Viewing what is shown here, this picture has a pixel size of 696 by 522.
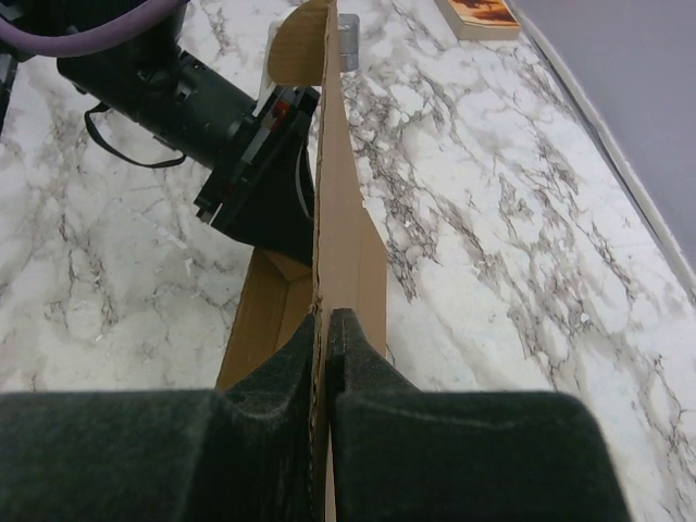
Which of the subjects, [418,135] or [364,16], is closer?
[418,135]

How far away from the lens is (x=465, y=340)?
0.400 metres

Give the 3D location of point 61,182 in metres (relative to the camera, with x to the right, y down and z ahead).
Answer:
(-0.280, -0.079, 0.411)

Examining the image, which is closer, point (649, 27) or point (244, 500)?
point (244, 500)

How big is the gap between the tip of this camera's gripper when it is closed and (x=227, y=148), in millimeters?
156

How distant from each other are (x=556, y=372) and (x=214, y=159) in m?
0.351

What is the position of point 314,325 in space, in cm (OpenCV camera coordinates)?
(-1.0, 1.7, 11.9)

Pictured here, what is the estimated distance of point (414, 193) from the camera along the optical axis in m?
0.479

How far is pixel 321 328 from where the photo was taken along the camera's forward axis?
0.385 feet

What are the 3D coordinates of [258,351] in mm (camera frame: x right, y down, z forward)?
(-65, 62, 301)

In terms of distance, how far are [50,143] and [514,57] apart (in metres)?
0.629

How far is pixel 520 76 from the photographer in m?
0.626

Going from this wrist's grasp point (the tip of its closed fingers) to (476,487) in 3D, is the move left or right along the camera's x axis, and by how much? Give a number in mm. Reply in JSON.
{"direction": "right", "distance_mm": 16}

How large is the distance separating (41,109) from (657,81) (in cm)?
72.1

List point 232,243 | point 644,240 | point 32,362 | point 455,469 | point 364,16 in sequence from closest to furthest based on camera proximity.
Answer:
point 455,469 → point 32,362 → point 232,243 → point 644,240 → point 364,16

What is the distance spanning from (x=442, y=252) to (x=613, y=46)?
41.9cm

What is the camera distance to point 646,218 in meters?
0.528

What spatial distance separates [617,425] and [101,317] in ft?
1.516

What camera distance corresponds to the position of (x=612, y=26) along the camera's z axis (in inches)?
22.97

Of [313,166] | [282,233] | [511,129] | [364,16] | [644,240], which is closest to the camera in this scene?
[282,233]

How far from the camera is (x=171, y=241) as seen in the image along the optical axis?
400 millimetres

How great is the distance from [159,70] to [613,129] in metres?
0.600

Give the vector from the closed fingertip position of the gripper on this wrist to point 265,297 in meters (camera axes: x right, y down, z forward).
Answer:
(-0.057, 0.008, 0.176)

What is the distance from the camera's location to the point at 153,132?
26.8 centimetres

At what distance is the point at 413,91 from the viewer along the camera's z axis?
566mm

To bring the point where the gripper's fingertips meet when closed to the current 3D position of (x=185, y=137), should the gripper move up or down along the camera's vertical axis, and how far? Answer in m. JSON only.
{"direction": "up", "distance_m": 0.096}

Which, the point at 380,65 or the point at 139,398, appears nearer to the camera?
the point at 139,398
